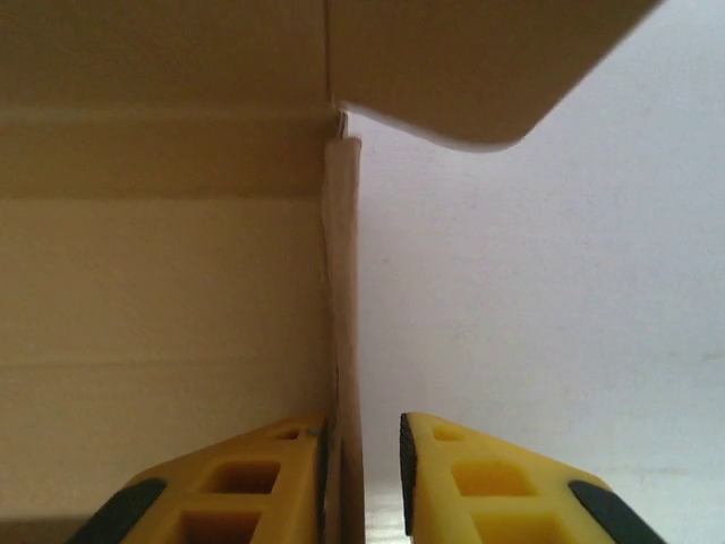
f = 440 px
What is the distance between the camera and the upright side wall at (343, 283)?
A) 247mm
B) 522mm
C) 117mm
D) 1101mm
C)
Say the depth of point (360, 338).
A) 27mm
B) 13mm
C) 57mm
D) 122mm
D)
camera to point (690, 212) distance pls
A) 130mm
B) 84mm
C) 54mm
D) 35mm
A)
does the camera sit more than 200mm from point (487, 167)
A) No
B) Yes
A)
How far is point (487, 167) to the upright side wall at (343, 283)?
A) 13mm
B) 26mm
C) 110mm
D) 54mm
D)
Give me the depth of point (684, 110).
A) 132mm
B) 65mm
A)
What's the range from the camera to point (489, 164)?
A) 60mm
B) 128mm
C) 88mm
B)
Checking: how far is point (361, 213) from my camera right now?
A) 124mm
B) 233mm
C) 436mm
A)
